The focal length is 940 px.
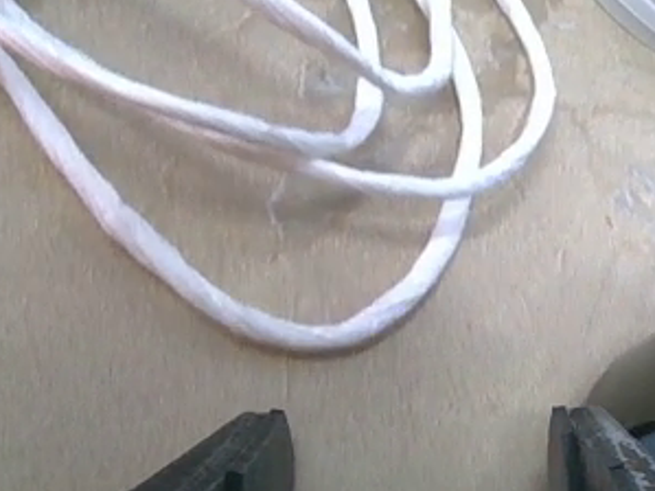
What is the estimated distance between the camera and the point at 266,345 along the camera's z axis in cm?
16.0

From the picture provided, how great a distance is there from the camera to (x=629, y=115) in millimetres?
201

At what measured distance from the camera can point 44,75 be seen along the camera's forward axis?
6.39 inches

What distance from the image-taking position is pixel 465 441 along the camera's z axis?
0.543ft

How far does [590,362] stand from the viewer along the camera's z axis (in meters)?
0.178

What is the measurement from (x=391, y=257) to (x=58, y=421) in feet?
0.204

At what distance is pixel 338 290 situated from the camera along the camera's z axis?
0.166 m

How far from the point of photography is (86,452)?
14.7 centimetres

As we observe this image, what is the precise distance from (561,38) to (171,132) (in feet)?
0.290

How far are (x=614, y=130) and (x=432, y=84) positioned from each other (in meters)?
0.062

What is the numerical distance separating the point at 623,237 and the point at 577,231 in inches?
0.45

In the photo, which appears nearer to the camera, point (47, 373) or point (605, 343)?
point (47, 373)

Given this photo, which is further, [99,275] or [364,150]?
[364,150]

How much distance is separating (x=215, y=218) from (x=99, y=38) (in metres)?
0.036

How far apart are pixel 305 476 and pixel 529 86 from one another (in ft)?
0.304

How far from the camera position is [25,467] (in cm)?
14.4

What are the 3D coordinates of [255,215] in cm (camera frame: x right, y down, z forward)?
(-1.2, -0.5, 16.7)

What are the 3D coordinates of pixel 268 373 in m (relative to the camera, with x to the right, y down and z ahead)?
(-0.009, 0.021, 0.159)

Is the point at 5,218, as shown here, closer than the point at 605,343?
Yes

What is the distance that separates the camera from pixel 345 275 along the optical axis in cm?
16.8

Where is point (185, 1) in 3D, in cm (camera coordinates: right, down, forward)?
(-2.5, -4.4, 17.5)
